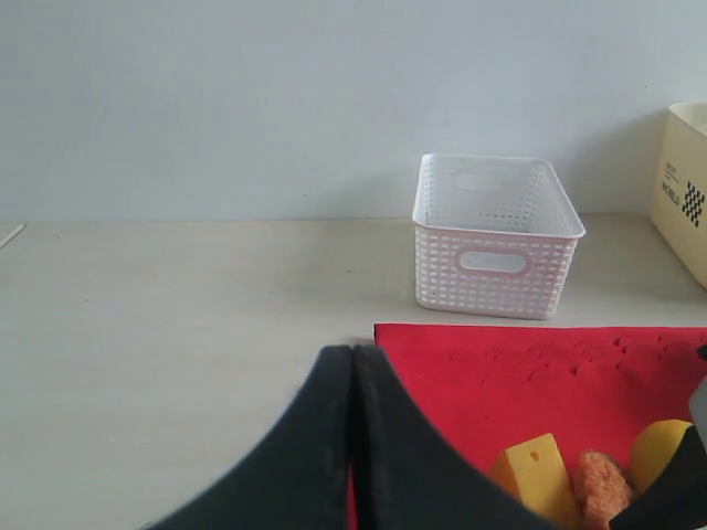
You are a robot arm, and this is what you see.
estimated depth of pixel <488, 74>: 25 inches
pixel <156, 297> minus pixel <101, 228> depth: -6 inches
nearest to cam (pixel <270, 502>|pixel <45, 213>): pixel <270, 502>
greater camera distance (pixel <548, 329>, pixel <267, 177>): pixel <267, 177>
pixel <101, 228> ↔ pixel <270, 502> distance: 28 inches
